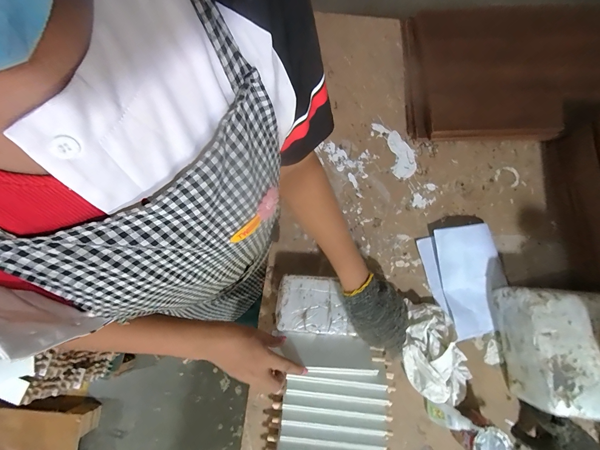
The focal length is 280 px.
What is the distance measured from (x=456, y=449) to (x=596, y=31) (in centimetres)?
94.4

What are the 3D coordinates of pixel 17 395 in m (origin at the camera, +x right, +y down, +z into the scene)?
(-0.903, 0.547, 0.882)

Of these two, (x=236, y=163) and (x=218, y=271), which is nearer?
(x=236, y=163)

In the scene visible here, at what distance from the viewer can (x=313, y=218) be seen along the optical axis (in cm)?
44.3

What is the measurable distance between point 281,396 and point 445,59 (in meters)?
0.813

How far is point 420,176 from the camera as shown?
61.5 cm

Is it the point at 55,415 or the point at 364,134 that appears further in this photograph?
the point at 55,415

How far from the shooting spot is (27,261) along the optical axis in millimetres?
190

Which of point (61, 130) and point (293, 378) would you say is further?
point (293, 378)

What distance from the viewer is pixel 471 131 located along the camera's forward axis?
59.0 centimetres

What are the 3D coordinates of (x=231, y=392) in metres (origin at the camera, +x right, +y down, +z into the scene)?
(-0.325, 0.791, 1.298)

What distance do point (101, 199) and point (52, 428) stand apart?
170.6cm

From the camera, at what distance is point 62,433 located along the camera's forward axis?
1.226 meters

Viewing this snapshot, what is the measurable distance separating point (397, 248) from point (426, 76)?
1.384 feet

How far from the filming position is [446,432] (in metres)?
0.512

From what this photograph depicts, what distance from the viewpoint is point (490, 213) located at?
59.7cm

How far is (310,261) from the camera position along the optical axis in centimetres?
57.1

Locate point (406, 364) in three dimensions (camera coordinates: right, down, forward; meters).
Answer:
(0.201, 0.262, 0.518)

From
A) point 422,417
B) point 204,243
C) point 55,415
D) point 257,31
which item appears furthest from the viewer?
point 55,415

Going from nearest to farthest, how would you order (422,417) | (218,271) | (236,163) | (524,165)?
1. (236,163)
2. (218,271)
3. (422,417)
4. (524,165)

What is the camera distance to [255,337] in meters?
0.422

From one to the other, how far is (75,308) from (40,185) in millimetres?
152

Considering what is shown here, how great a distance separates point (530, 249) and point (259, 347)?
23.18 inches
